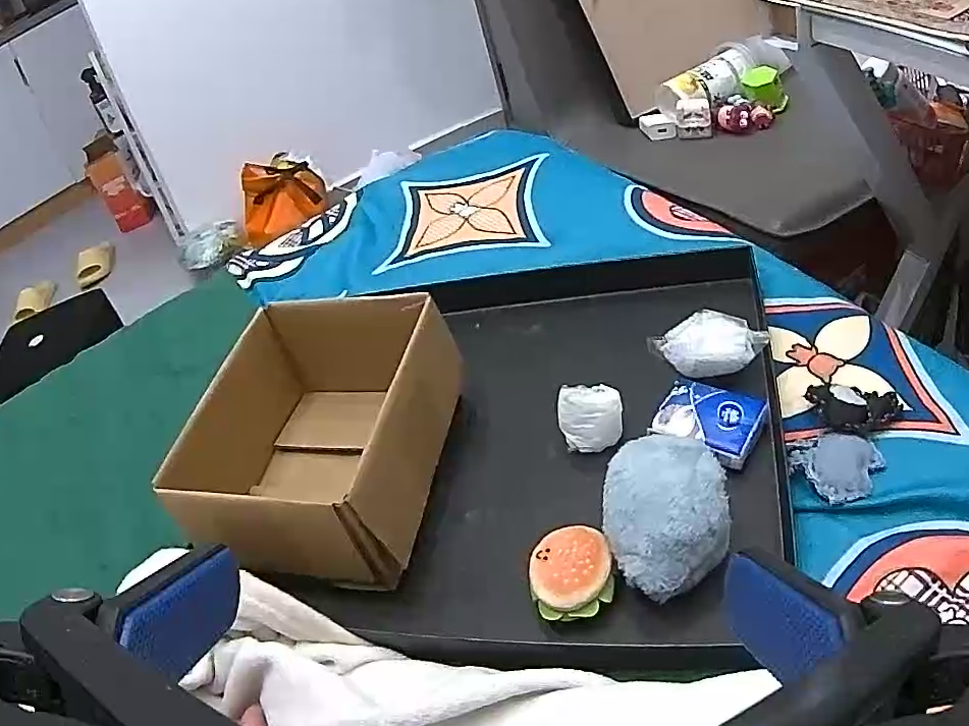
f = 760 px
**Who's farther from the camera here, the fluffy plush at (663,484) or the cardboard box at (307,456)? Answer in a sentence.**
The cardboard box is further.

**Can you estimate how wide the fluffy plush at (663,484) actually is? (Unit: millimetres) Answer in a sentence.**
I'd estimate 73 mm.

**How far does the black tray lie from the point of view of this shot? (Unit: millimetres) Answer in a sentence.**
I'd estimate 646 mm.

